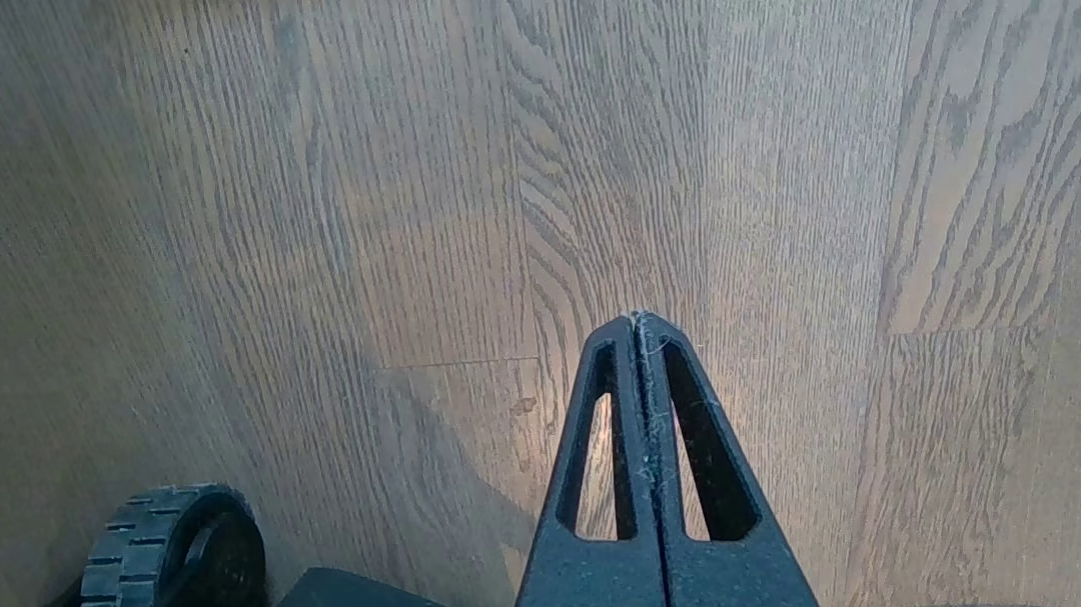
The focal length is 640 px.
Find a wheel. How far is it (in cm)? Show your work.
Location: (177, 551)
Endpoints: (92, 549), (262, 549)
Apparent size = 262 − 92 = 170 px
Real size ≈ 12.1 cm
Distance from the camera = focal length × real size ÷ apparent size = 640 × 12.1 ÷ 170 = 45.6 cm
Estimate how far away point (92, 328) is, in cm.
47.9
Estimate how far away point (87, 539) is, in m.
0.559
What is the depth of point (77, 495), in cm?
54.0
